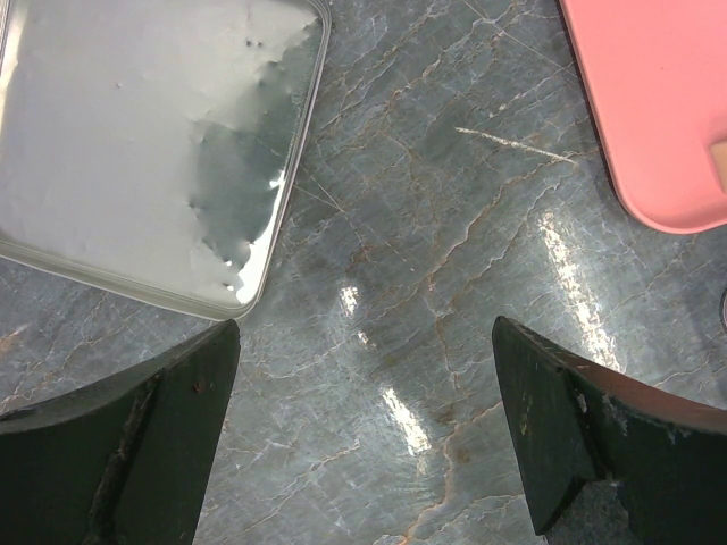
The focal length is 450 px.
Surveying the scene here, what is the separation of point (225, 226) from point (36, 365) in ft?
0.48

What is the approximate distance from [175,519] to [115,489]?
2.9 cm

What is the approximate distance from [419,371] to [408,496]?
77 millimetres

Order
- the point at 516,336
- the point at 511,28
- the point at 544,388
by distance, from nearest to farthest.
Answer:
1. the point at 544,388
2. the point at 516,336
3. the point at 511,28

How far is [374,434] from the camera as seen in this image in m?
0.26

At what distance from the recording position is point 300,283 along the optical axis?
0.829 feet

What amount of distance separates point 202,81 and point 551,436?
0.789 feet

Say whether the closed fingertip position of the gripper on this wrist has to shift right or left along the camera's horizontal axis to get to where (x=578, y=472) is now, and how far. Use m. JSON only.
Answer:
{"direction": "right", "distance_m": 0.044}

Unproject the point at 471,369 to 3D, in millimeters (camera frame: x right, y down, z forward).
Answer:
(58, 54, 252)

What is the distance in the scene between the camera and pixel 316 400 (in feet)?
0.85

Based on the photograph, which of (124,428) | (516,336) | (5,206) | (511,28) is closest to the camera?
(124,428)

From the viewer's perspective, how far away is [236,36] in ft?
0.78

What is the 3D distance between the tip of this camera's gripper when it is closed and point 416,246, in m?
0.11

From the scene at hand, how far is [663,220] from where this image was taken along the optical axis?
0.23m

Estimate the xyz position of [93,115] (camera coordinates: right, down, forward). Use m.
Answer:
(-0.155, -0.089, 0.248)

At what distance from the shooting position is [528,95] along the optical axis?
0.23m

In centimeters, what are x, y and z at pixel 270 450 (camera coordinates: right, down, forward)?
(-5.9, 10.5, 26.4)

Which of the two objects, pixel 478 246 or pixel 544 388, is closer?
pixel 544 388

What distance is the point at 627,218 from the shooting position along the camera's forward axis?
0.781 ft

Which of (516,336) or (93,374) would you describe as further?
(93,374)

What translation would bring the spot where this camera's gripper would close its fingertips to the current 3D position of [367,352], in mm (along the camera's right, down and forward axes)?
(0, 26, 105)

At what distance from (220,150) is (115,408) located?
7.64 inches

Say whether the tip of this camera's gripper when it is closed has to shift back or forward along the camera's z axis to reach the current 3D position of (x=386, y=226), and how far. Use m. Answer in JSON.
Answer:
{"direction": "forward", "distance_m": 0.097}

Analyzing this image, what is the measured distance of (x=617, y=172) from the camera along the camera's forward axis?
225 millimetres

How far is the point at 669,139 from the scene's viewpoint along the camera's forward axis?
23.0 cm

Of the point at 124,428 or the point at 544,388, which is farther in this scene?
the point at 544,388

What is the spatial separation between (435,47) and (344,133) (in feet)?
0.22
